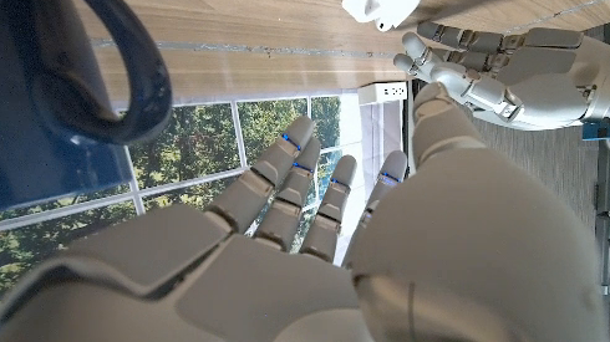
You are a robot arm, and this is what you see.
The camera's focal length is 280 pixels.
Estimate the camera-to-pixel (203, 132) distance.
Approximately 22 in
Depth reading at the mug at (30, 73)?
Approximately 4 in
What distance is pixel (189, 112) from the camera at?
Approximately 22 in
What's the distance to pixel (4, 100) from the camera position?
Approximately 4 in
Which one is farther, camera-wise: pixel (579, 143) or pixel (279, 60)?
Pixel (579, 143)
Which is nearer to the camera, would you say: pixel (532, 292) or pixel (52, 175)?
Pixel (532, 292)
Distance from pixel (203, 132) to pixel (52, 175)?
Approximately 19 in
